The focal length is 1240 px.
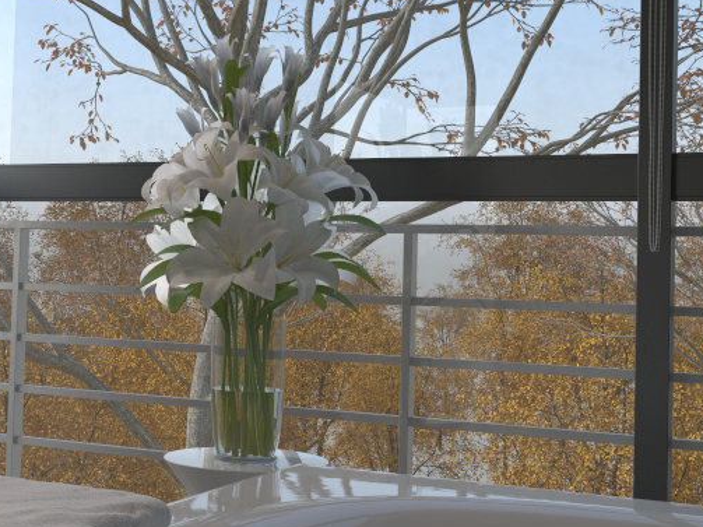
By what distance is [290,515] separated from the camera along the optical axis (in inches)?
66.4

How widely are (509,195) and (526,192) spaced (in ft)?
0.11

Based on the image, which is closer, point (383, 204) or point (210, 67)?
point (210, 67)

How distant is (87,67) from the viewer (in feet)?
65.2

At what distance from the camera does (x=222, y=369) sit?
2255mm

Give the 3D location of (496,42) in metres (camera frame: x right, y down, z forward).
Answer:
(0.53, -0.81, 4.60)

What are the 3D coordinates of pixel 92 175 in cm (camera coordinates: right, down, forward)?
(-63, -21, 296)

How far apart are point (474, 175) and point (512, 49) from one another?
6.91ft

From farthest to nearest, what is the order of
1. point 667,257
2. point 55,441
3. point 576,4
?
point 55,441, point 576,4, point 667,257

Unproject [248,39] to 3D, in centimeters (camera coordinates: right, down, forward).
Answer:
(-126, -273, 1503)

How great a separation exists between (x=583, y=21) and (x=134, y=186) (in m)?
2.17

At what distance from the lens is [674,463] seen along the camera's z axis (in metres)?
50.9

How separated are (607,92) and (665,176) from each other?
6.52 feet

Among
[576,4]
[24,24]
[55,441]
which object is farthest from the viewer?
[55,441]

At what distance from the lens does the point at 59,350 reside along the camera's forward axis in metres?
15.1

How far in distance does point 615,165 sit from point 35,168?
4.58 ft

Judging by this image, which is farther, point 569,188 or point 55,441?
point 55,441

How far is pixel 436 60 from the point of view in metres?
4.75

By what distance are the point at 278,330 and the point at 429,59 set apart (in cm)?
268

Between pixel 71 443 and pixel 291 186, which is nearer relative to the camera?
pixel 291 186

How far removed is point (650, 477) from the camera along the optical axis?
8.12ft

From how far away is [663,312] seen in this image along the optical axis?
8.11 feet

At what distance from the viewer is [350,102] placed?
53.2 feet
